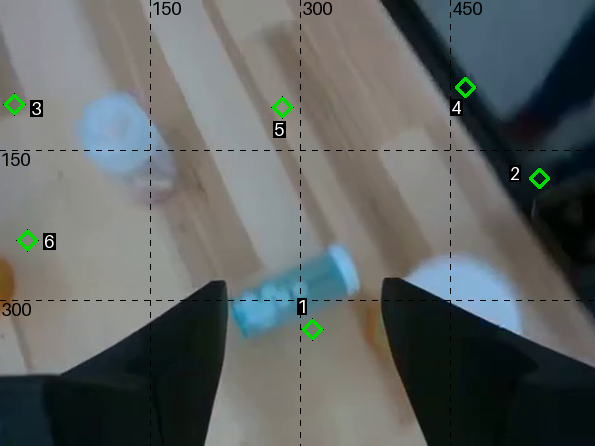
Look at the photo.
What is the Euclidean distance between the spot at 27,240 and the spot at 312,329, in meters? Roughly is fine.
about 0.16 m
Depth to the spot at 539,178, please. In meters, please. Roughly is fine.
about 0.23 m
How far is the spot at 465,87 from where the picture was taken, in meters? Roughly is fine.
about 0.25 m
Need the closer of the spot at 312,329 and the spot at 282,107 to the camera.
the spot at 312,329
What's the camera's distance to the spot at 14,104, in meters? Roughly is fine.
about 0.23 m
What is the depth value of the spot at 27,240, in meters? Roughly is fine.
about 0.21 m
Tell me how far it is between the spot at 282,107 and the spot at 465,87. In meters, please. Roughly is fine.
about 0.11 m
